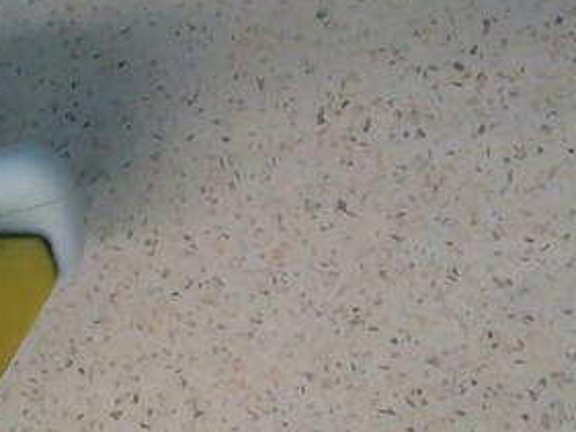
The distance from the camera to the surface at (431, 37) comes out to 10.6 in.
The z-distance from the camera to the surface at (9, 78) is 12.3 in.
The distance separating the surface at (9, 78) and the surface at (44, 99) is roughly 0.8 in.
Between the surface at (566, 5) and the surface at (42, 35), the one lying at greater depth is the surface at (42, 35).
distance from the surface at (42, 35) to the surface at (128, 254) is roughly 3.8 in
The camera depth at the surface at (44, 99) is 12.1 in.
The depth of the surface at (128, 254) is 11.5 in.
